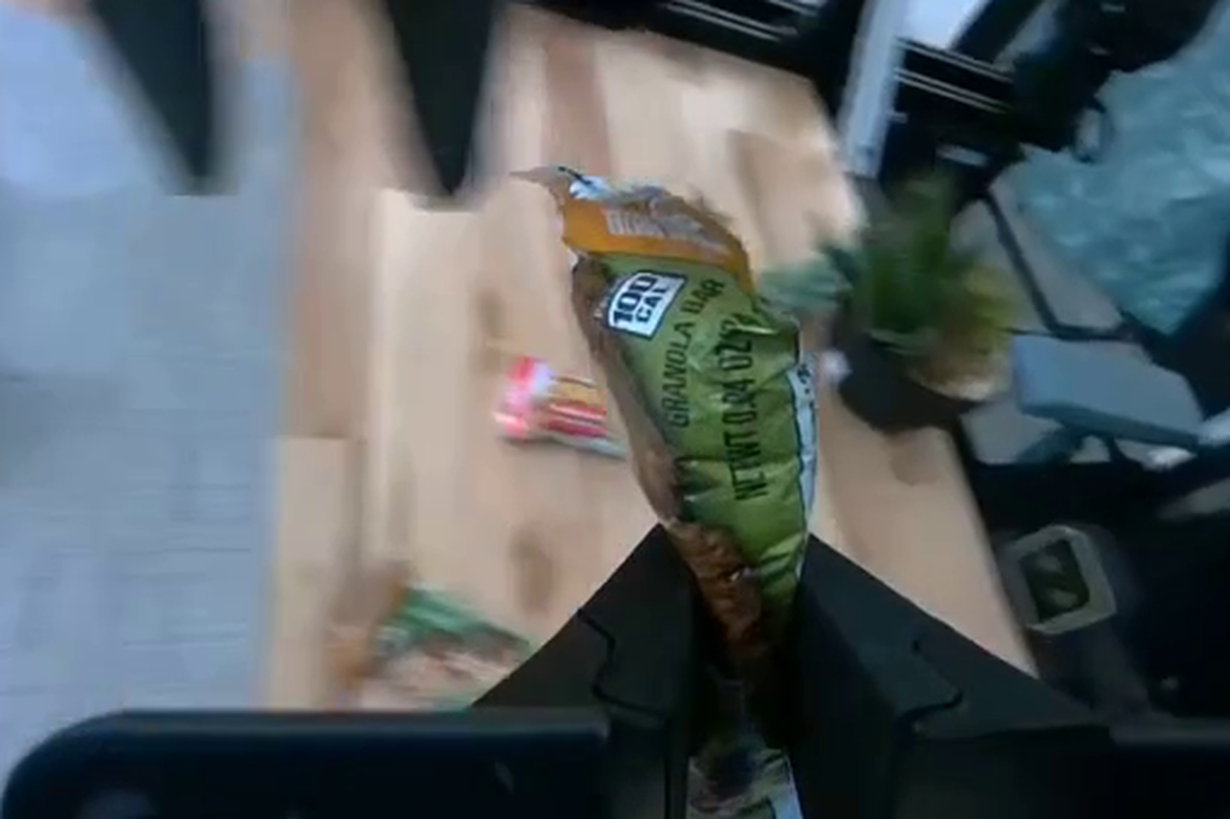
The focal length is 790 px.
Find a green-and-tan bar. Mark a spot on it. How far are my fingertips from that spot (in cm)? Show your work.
Where the fingertips would meet: pixel (742, 562), depth ≈ 11.0 cm
Green-and-tan bar: pixel (714, 397), depth ≈ 8.3 cm
Ahead = object depth − fingertip depth = 8.3 − 11.0 = -2.7 cm
Right of the fingertips ≈ -0.5 cm
Down from the fingertips ≈ -2.2 cm
Total distance = √(ahead² + right² + down²) = √((-2.7)² + (-0.5)² + (-2.2)²) = 3.5 cm
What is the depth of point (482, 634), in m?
0.28
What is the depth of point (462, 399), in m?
0.35
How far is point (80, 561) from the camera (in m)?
0.26
